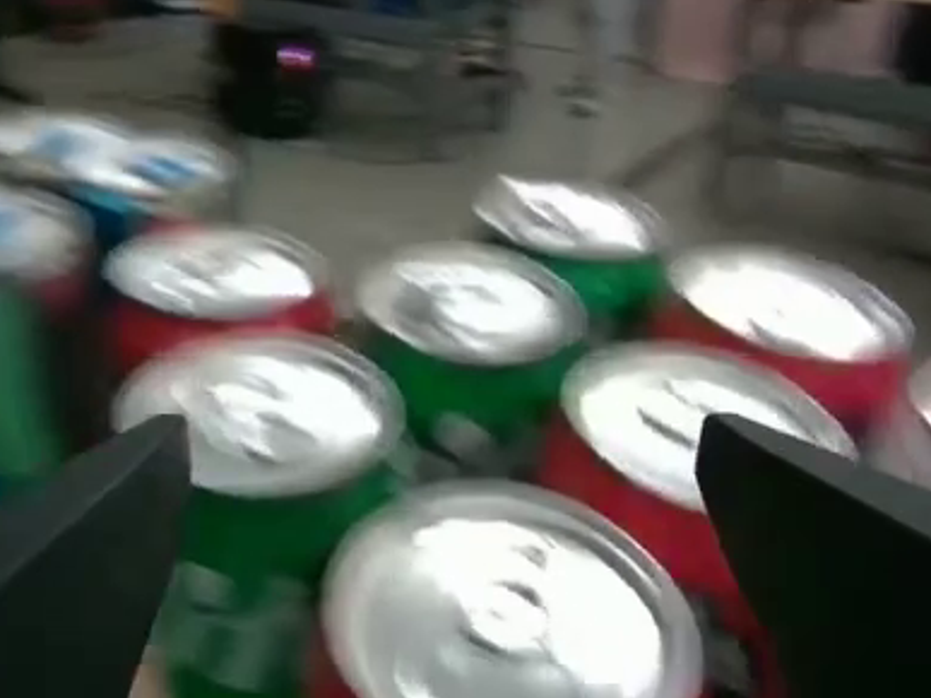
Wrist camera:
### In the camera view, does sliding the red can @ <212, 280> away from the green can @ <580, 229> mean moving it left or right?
left

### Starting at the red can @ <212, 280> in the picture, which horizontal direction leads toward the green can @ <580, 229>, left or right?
right

